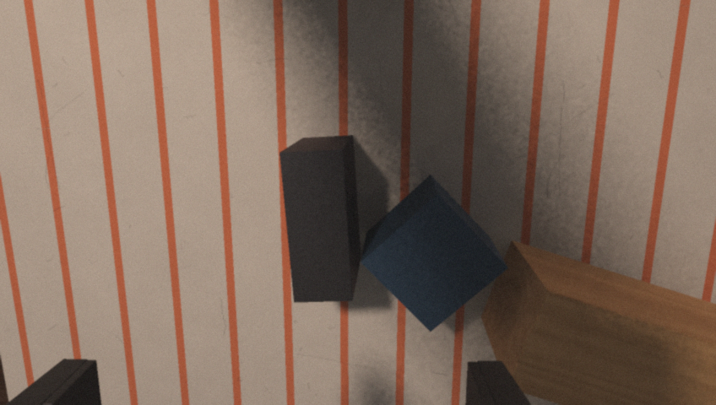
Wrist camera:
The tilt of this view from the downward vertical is 14°.
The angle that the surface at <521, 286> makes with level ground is 90°.
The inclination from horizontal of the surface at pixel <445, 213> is 0°.
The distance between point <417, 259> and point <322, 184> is 6.9 centimetres.
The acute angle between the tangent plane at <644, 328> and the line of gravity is 90°.
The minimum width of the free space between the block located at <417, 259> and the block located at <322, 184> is 0.5 centimetres.
